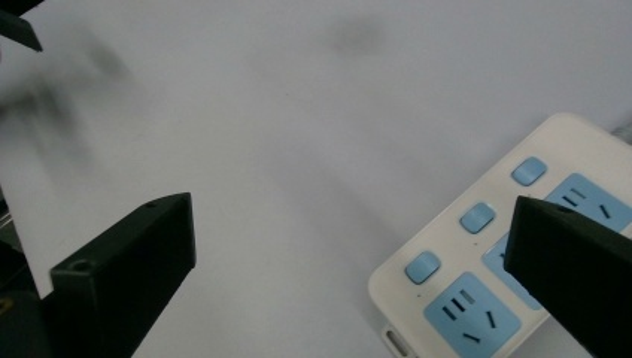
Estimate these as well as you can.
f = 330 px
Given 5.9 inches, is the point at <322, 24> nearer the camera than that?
No.

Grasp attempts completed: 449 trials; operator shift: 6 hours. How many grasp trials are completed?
449 grasp trials have been completed.

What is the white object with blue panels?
It is a power strip.

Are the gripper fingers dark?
Yes, they are black.

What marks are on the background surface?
Blurry grey smudges or shadows

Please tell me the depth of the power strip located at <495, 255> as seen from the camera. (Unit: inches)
6.6

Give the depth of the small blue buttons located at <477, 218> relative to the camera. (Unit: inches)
7.0

